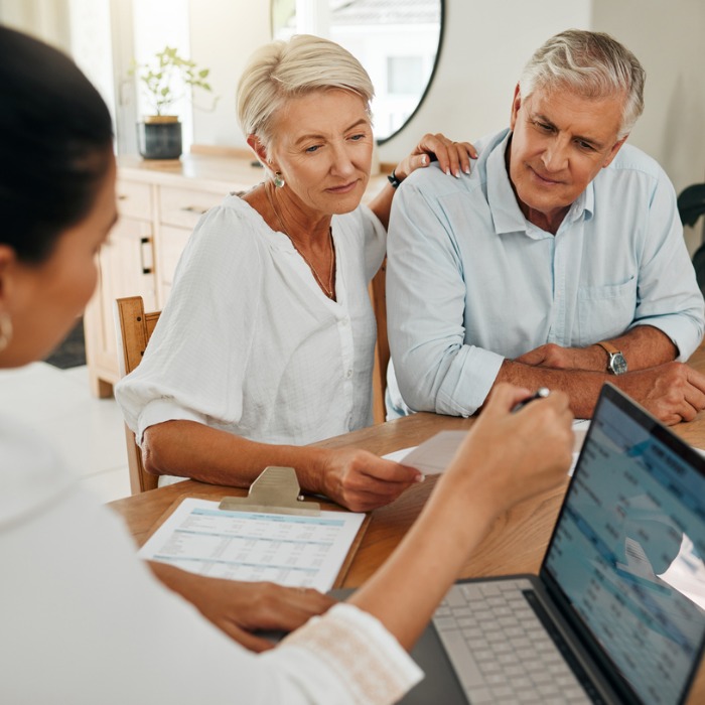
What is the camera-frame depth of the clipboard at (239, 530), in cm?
107.5
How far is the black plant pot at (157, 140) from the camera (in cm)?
372.5
